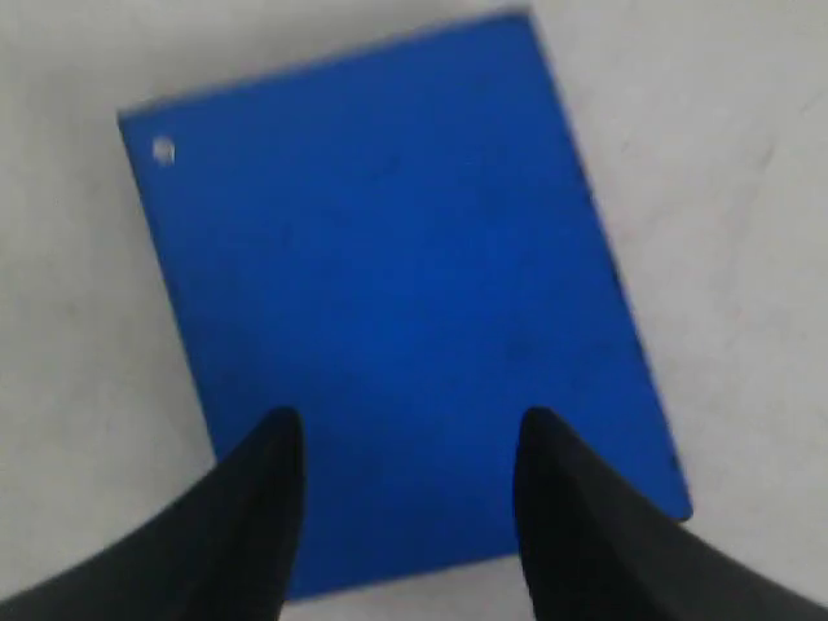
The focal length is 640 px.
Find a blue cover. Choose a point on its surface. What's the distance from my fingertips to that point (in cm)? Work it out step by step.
Where the fingertips would meet: at (409, 454), depth: about 12.0 cm
Blue cover: at (388, 260), depth: about 20.2 cm
Ahead = object depth - fingertip depth = 20.2 - 12.0 = 8.2 cm
Right of the fingertips: about -0.7 cm
Down from the fingertips: about -4.0 cm
Straight-line distance = sqrt(ahead^2 + right^2 + down^2) = sqrt(8.2^2 + (-0.7)^2 + (-4.0)^2) = 9.2 cm
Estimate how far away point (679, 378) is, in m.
0.218
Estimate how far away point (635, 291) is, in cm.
22.0
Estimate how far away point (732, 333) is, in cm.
21.6
